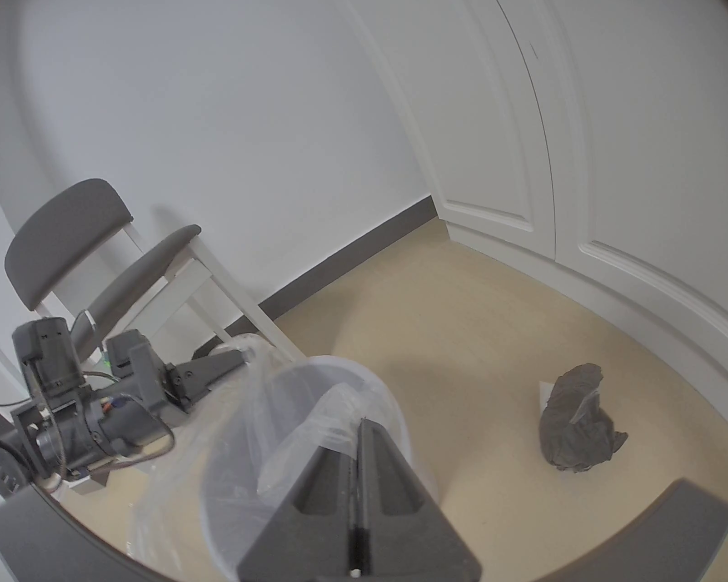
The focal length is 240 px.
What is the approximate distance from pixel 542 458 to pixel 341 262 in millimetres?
798

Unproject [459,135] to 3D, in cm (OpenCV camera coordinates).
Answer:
(19.6, -31.6, 41.1)

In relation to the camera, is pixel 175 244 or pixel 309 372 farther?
pixel 175 244

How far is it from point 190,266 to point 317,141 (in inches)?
22.68

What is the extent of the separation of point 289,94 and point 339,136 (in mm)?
211

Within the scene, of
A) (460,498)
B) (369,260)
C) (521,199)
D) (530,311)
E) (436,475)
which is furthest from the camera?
(369,260)

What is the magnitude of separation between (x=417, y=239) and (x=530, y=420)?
691 mm

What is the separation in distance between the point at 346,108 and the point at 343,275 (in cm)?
58.8

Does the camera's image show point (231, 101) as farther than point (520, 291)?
Yes

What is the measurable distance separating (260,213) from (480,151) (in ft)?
2.133

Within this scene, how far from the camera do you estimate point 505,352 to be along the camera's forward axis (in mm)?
387

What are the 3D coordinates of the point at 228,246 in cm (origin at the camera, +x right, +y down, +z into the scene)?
(-45.8, -15.3, 72.1)

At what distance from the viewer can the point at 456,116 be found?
38.3cm

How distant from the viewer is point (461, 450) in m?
0.299

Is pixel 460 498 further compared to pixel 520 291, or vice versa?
pixel 520 291

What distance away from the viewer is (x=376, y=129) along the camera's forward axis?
0.712 metres

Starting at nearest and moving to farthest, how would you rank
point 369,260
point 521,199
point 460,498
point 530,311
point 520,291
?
point 460,498
point 521,199
point 530,311
point 520,291
point 369,260

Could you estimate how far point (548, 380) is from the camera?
12.14 inches

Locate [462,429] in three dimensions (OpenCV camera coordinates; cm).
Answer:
(15.9, 21.7, 32.3)

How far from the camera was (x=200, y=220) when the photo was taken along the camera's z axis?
653mm

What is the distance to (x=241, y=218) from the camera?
2.296 feet

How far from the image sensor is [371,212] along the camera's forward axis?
2.739ft

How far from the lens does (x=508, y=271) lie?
1.735 feet
